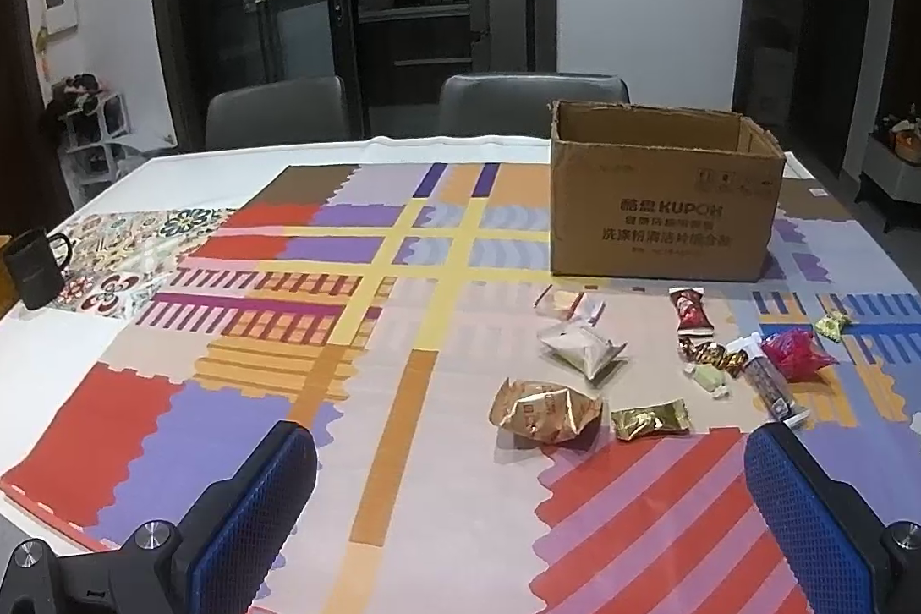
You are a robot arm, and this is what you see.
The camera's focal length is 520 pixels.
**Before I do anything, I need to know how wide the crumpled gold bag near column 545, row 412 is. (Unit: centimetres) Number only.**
4.6

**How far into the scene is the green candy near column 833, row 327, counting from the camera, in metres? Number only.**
0.455

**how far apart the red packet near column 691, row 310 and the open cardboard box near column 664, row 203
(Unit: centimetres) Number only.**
10.6

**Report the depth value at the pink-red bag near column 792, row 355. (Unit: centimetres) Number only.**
39.3

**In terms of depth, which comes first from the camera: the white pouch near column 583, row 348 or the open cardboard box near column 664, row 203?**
white pouch

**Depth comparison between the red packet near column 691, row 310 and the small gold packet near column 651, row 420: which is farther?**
red packet

